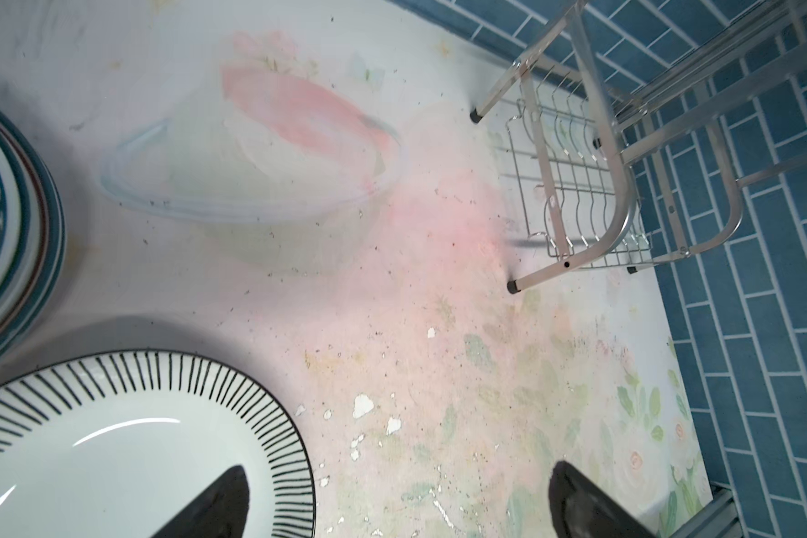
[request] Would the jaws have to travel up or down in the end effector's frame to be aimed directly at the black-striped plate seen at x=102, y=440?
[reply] down
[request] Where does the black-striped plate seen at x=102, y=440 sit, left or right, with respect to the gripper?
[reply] left
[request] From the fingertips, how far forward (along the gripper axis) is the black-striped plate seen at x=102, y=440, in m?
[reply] 0.065
